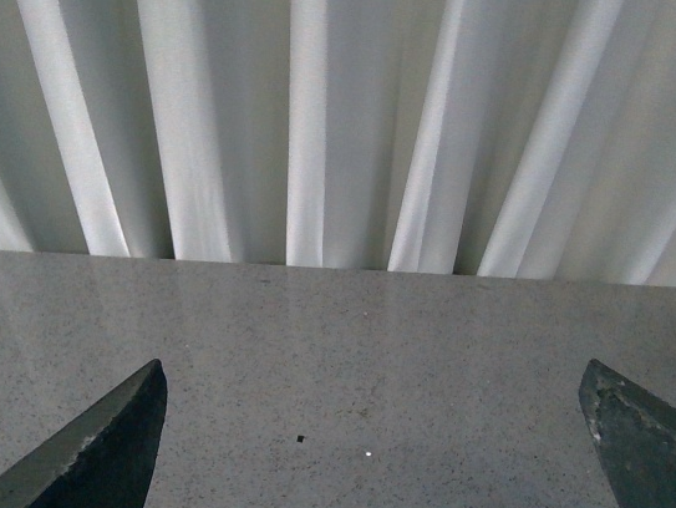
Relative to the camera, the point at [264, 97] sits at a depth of 56.9 centimeters.
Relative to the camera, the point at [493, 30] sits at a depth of 49.3 centimeters.
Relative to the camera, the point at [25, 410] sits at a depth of 43.3 centimeters.
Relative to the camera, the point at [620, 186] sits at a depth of 61.3 centimeters.
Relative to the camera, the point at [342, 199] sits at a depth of 61.1 centimeters.
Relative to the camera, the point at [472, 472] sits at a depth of 39.7 centimeters.
